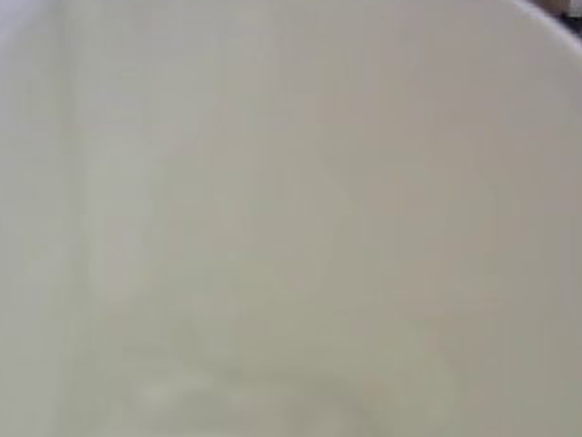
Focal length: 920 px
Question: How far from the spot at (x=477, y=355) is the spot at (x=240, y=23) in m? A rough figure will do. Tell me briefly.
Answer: Estimated: 0.05 m.

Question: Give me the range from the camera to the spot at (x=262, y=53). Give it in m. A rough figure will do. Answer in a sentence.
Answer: It's about 0.12 m away.

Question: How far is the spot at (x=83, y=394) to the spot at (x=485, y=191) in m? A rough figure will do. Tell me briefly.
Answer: 0.07 m

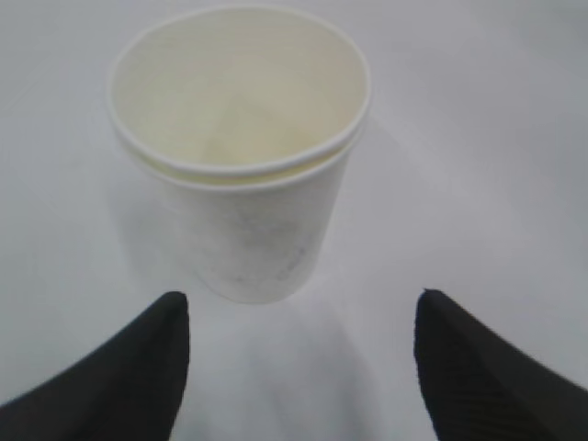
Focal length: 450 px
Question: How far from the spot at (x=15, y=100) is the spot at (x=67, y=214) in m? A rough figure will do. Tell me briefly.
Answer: Estimated: 0.09 m.

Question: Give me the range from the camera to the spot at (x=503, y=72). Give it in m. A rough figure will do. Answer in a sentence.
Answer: It's about 0.27 m away.

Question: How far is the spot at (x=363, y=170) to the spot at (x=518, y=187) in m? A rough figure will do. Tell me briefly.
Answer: 0.07 m

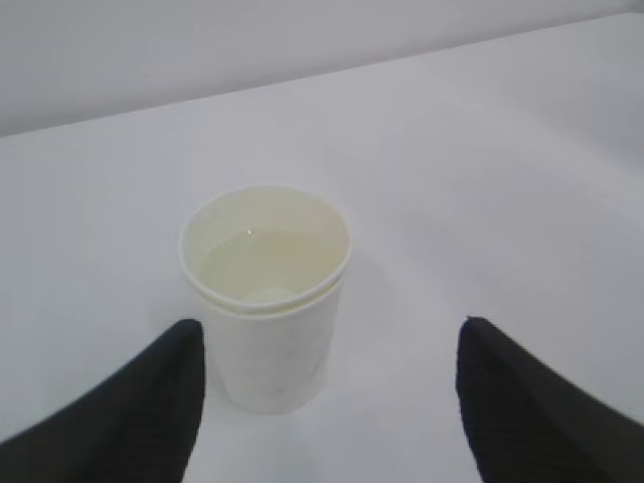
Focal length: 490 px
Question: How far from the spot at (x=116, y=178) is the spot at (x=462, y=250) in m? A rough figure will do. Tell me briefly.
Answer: Estimated: 0.26 m.

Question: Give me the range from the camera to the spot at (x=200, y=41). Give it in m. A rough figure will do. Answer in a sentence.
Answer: It's about 0.46 m away.

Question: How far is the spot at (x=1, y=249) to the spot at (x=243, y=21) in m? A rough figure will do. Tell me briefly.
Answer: 0.29 m

